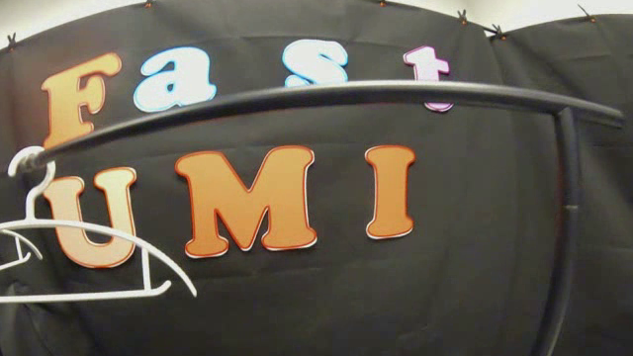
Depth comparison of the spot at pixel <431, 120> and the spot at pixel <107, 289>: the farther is the spot at pixel <431, 120>.
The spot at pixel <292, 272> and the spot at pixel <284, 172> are 331 millimetres apart.
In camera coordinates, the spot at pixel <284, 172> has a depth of 892 millimetres.
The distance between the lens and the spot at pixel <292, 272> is 885 millimetres.
